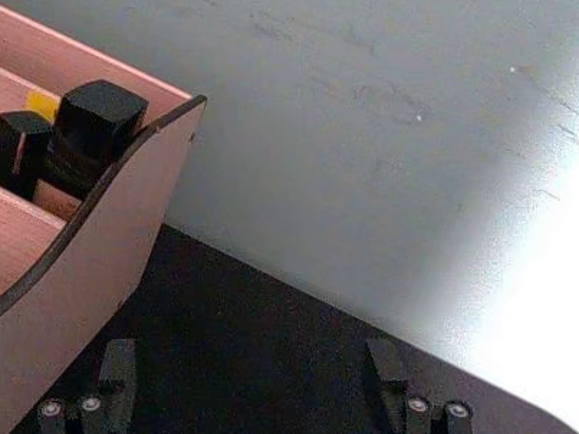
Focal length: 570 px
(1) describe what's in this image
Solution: A wrist or gripper camera view of a pinkish divided box with black faceted objects in it, next to a scuffed grey surface with a bright glare on the right and a dark area below, with two gripper fingers at the bottom edge.
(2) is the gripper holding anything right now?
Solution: nothing, fingers look open and empty
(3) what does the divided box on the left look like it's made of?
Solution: It looks like thin wooden board with dark edges, though the pinkish tint makes it hard to be certain.
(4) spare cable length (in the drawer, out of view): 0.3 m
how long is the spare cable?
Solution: The spare cable is 0.3 m long.
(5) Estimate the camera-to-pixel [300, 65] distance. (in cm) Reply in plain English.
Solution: Depth: 38.6cm.
